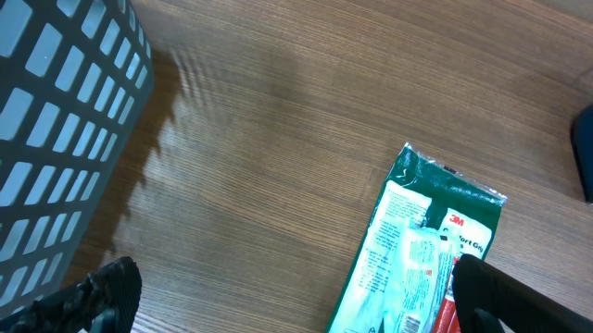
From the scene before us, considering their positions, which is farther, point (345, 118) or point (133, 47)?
point (345, 118)

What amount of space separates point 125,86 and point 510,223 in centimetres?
42.0

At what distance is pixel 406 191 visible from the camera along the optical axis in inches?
12.74

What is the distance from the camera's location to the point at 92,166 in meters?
0.24

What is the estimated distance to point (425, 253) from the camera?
284 mm

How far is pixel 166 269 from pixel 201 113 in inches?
6.52

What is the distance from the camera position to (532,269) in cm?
33.9

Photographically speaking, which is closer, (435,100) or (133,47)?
(133,47)

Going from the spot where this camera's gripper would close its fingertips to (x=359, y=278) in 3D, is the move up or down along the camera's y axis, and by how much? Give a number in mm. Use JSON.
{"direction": "down", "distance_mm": 79}

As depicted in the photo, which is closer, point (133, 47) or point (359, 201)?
point (133, 47)

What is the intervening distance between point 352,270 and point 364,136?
14.5 cm

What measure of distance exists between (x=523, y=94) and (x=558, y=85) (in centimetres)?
5.1

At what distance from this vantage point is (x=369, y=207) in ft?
1.08

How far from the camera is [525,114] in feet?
1.19

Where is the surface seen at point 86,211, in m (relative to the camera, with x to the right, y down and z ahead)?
(-0.191, 0.040, 0.269)

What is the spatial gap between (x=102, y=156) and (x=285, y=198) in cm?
17.3

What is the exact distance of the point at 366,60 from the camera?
351 millimetres

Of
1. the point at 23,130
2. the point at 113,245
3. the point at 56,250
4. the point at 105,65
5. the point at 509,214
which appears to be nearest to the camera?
the point at 23,130

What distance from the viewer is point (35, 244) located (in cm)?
20.6

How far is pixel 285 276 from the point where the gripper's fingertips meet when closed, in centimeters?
23.0

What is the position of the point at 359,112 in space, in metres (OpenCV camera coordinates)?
(0.070, -0.062, 0.342)

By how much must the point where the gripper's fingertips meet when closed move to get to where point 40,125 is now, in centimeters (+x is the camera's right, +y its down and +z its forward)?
(-14.5, -5.7, 7.4)

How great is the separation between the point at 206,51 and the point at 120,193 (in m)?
0.18

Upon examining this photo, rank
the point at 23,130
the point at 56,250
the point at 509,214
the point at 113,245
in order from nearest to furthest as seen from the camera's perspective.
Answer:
the point at 23,130
the point at 56,250
the point at 113,245
the point at 509,214

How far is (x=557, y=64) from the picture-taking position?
0.38 meters

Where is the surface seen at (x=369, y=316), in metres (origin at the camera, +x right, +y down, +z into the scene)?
(0.070, 0.146, 0.291)

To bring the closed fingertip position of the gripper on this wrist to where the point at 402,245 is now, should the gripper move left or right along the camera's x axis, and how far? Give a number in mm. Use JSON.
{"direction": "right", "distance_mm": 101}
